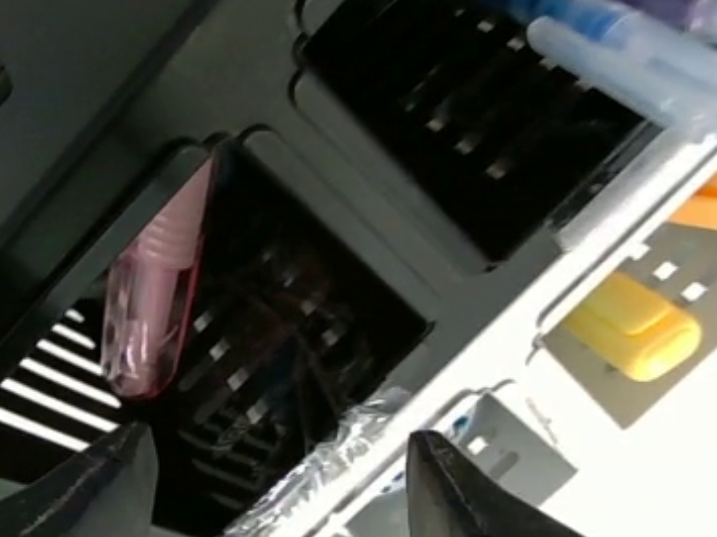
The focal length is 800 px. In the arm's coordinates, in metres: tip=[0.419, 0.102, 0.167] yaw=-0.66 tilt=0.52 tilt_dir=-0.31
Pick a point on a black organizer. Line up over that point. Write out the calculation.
Black organizer: at (134, 25)
Spot straight below the gripper: (149, 257)
Error right in the picture ≈ -0.009 m
Error up in the picture ≈ 0.070 m
Picture right, in the arm's axes = (cos(yaw), sin(yaw)) = (cos(-0.66), sin(-0.66)) = (0.790, -0.613)
Picture up, in the arm's axes = (-sin(yaw), cos(yaw)) = (0.613, 0.790)
Move = error right × picture right + error up × picture up = -0.009 × (0.790, -0.613) + 0.070 × (0.613, 0.790) = (0.036, 0.061) m
Goal = tip + move = (0.419, 0.102) + (0.036, 0.061) = (0.455, 0.163) m
Length of the move = √(0.036² + 0.061²) = 0.071 m
Lined up already (within 0.02 m)? 0.071 ≥ 0.02, so no
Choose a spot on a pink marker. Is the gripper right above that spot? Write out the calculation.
Pink marker: at (152, 277)
Spot straight below the gripper: (149, 257)
Error right in the picture ≈ 0.000 m
Error up in the picture ≈ -0.006 m
Picture right, in the arm's axes = (cos(yaw), sin(yaw)) = (cos(-0.66), sin(-0.66)) = (0.790, -0.613)
Picture up, in the arm's axes = (-sin(yaw), cos(yaw)) = (0.613, 0.790)
Move = error right × picture right + error up × picture up = 0.000 × (0.790, -0.613) + (-0.006) × (0.613, 0.790) = (-0.004, -0.005) m
Goal = tip + move = (0.419, 0.102) + (-0.004, -0.005) = (0.415, 0.097) m
Length of the move = √((-0.004)² + (-0.005)²) = 0.006 m
Lined up (within 0.02 m)? 0.006 < 0.02, so yes
